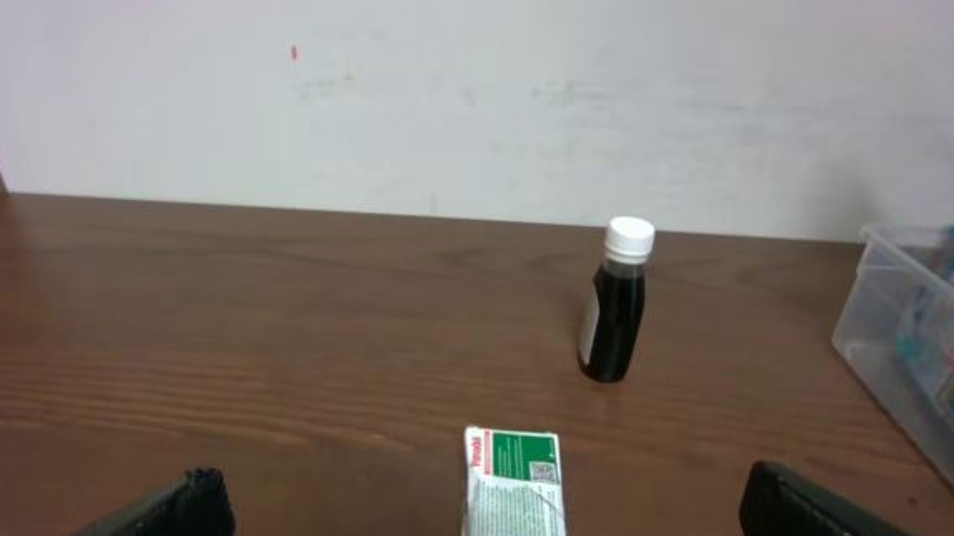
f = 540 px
Q: In gripper-forward terms, how far away is the box at (904, 297) from the tips (inches)?
A: About 10.4 inches.
Q: what sideways move puts the gripper in line with the box at (904, 297) (inches)?
A: Just about 11.8 inches right.
